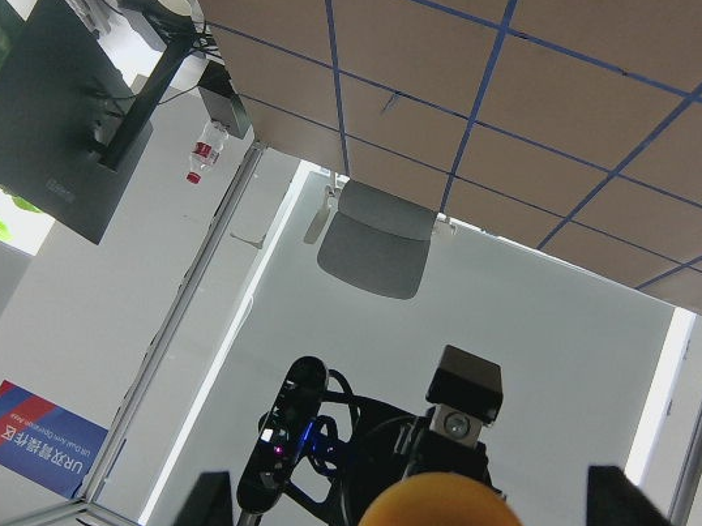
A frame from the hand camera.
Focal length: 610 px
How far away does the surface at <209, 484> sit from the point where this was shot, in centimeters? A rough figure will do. 14
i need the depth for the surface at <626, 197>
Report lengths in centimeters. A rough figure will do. 100
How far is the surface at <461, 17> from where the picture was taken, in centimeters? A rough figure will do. 75
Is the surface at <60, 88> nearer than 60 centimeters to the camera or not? No
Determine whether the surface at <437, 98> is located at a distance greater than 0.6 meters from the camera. Yes
